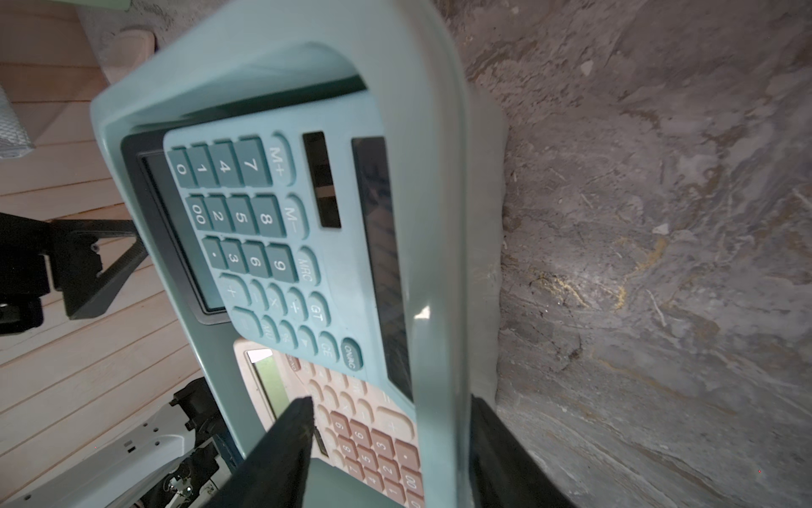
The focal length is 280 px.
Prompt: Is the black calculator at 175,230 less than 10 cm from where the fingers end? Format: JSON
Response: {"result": false}

